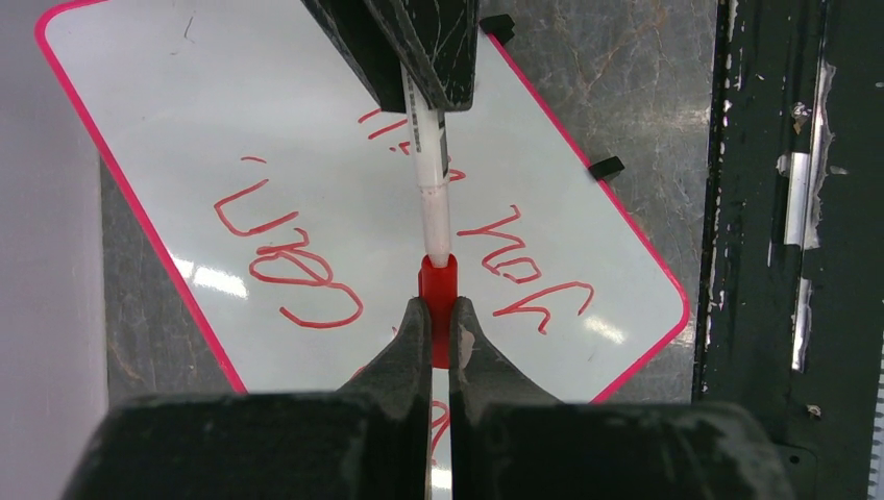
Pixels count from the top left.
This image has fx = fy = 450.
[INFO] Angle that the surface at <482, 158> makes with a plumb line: 50 degrees
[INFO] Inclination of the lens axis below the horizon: 70 degrees
